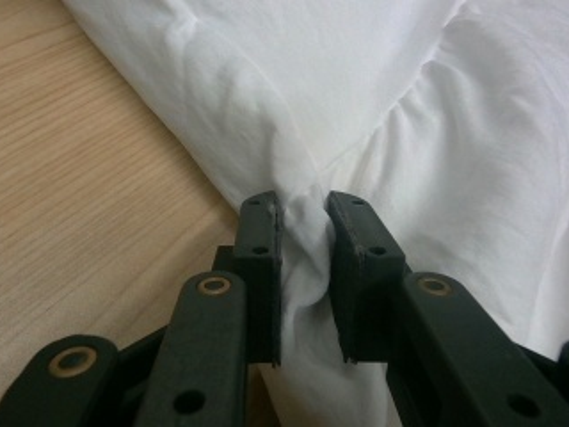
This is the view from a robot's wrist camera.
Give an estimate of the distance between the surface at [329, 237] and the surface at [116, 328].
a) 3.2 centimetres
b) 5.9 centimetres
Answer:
b
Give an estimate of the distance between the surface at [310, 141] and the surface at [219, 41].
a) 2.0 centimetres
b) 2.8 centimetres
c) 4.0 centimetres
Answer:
c
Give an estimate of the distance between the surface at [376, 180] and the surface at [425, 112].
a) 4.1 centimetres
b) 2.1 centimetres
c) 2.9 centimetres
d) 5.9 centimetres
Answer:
a
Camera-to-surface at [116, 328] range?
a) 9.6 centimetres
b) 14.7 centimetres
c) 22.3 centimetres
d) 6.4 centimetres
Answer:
a
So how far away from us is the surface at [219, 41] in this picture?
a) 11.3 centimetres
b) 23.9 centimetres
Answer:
a
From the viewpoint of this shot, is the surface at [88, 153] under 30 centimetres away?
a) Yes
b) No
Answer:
a
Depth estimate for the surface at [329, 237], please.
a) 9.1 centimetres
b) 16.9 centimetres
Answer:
a
